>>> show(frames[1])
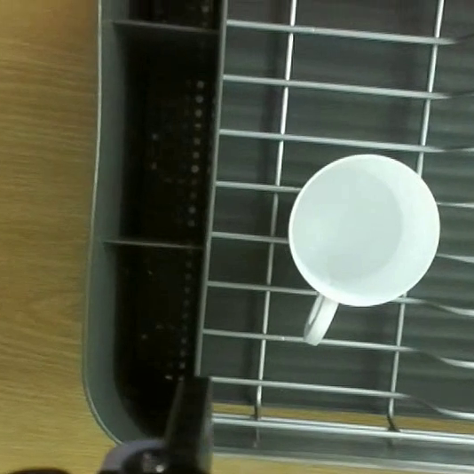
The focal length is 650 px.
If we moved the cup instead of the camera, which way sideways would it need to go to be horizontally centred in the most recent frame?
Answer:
left
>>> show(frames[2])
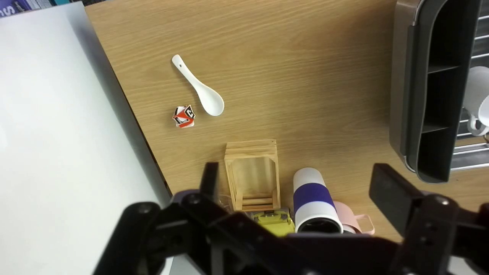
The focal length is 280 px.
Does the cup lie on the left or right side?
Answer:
right
